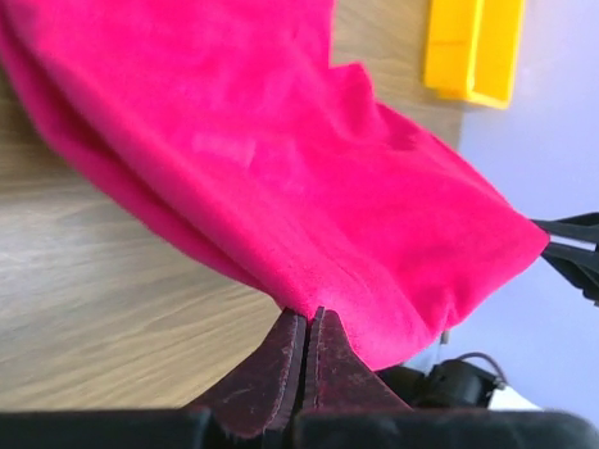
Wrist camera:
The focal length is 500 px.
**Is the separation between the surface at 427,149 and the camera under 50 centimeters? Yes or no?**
yes

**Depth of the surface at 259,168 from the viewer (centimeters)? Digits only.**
28.3

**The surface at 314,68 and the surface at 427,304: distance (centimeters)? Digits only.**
21.8

